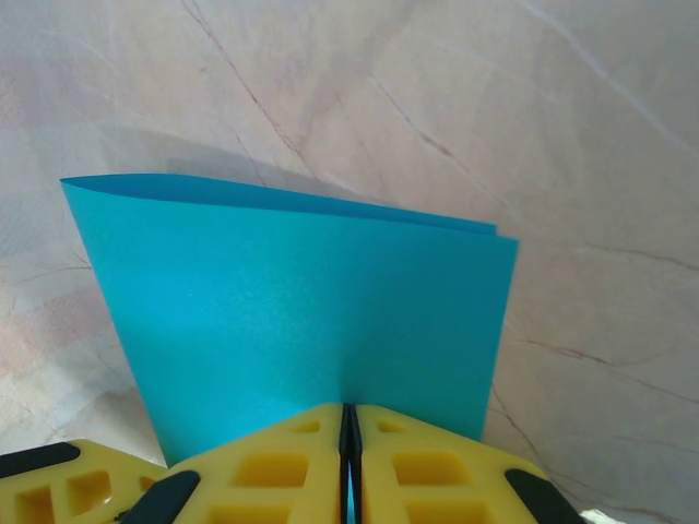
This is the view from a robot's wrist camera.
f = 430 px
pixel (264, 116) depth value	7.7 cm
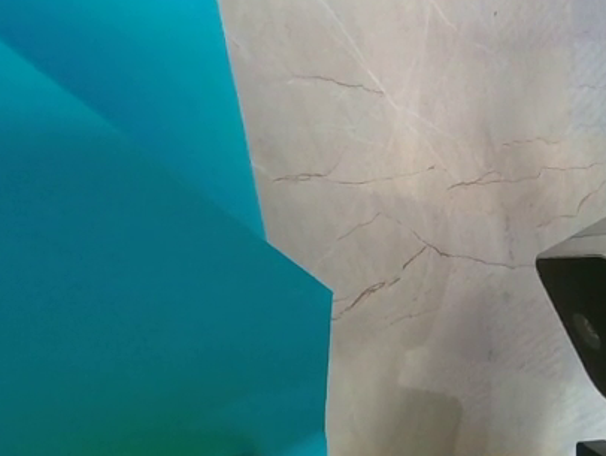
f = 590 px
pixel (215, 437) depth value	9.4 cm
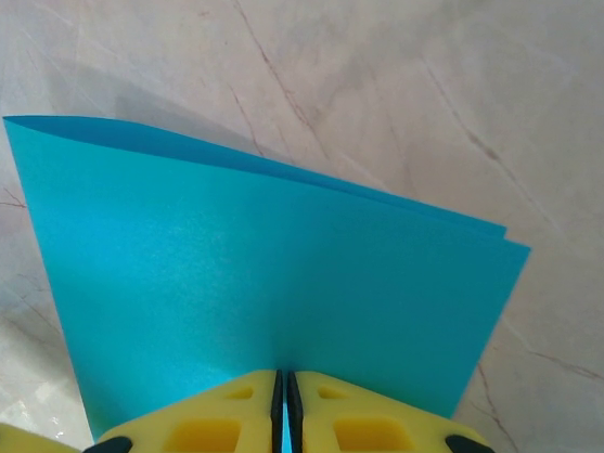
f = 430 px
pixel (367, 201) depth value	6.6 cm
